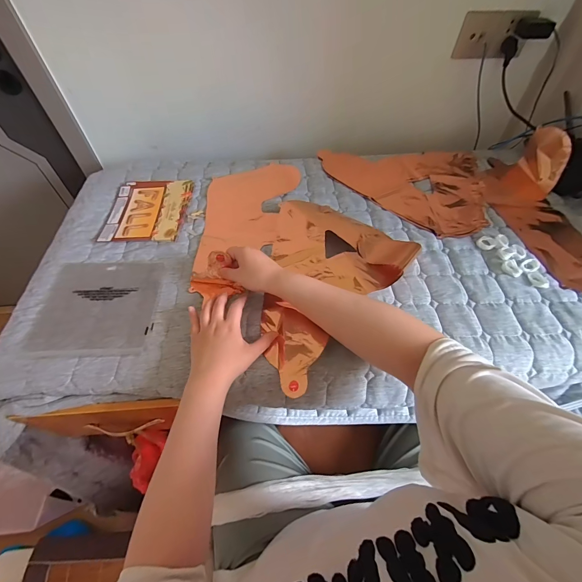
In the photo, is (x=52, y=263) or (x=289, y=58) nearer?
(x=52, y=263)

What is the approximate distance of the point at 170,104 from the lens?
2.819ft

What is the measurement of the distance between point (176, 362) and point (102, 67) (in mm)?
800

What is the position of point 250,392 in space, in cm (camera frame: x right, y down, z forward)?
(-6.4, 16.0, 47.8)

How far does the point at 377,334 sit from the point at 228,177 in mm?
549

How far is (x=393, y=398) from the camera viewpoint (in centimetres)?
49.8

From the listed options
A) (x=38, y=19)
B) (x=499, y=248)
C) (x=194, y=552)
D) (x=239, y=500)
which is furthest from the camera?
(x=38, y=19)

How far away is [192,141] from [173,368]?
2.468 feet

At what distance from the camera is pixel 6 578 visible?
0.584 metres

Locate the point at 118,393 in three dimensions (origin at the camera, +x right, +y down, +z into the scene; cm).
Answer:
(-26.5, 15.6, 46.3)

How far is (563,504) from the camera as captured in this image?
0.216 metres

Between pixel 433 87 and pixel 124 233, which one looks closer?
pixel 124 233

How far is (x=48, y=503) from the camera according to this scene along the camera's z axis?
88.6 cm

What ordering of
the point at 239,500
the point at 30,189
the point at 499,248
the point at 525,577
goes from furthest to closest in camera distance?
the point at 30,189, the point at 499,248, the point at 239,500, the point at 525,577

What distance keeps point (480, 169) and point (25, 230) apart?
185.9 cm

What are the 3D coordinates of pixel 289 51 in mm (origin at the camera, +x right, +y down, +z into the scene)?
(-6, -694, 875)

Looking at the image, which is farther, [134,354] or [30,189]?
[30,189]

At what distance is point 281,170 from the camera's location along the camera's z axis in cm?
75.3

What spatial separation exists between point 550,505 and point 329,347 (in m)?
0.288

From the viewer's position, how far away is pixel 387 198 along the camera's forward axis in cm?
71.7

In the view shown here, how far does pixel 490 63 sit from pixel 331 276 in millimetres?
734

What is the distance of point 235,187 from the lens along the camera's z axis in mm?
727

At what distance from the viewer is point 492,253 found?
1.959 ft
